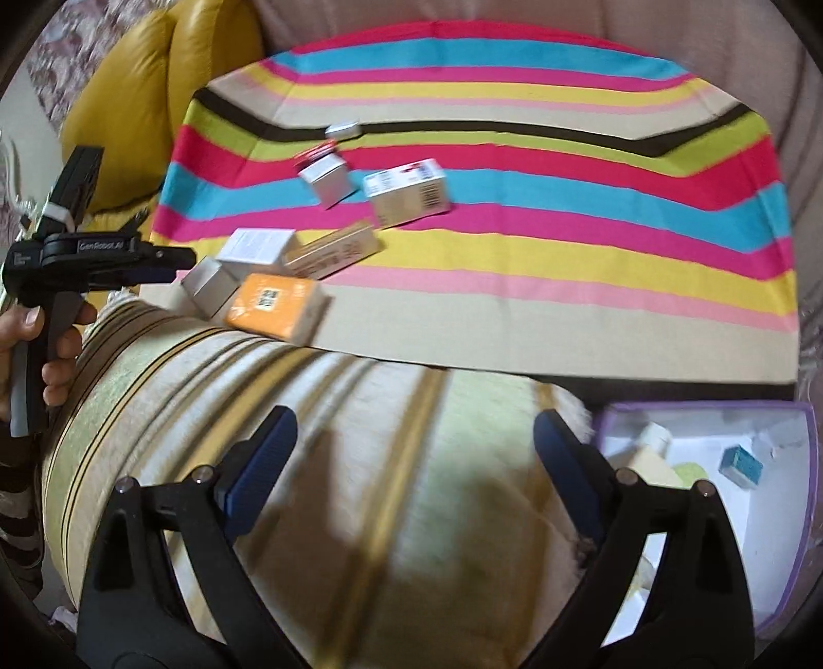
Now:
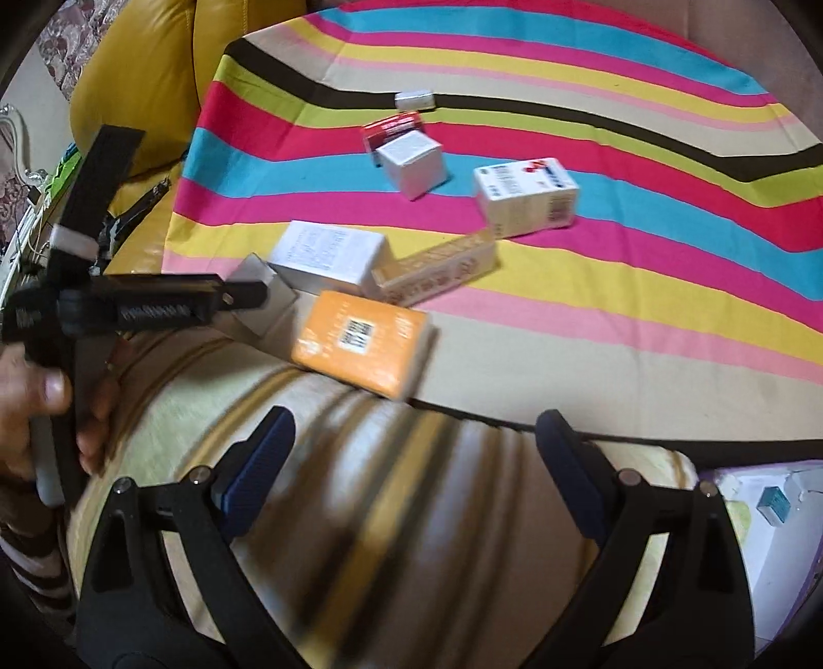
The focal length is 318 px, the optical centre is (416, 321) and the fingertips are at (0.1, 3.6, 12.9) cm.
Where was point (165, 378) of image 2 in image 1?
[129, 341]
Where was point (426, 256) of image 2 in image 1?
[321, 241]
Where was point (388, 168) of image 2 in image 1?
[312, 186]
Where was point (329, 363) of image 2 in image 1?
[248, 320]
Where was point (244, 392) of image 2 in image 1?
[181, 339]
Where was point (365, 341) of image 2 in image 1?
[273, 301]
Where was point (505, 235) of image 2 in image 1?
[391, 224]
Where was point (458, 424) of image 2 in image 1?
[321, 356]
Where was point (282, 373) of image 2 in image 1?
[210, 330]
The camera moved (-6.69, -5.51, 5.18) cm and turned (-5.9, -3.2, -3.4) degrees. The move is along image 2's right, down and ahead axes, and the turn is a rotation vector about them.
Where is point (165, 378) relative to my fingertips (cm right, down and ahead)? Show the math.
In image 1: (129, 341)
Lens distortion: too large to triangulate
Depth ≈ 14.4 cm
Right of the camera ≈ -15.1 cm
Down from the camera ≈ 3.5 cm
Offset = (right, down, depth) - fingertips = (-15.1, 3.5, 14.4) - (0.1, 3.6, 12.9) = (-15.2, -0.1, 1.5) cm
Between the fingers? no
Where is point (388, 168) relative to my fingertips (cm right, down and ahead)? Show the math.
In image 1: (312, 186)
Lens distortion: too large to triangulate
Depth ≈ 24.7 cm
Right of the camera ≈ -2.3 cm
Down from the camera ≈ -13.0 cm
Offset = (right, down, depth) - fingertips = (-2.3, -13.0, 24.7) - (0.1, 3.6, 12.9) = (-2.4, -16.6, 11.8) cm
Between the fingers? no
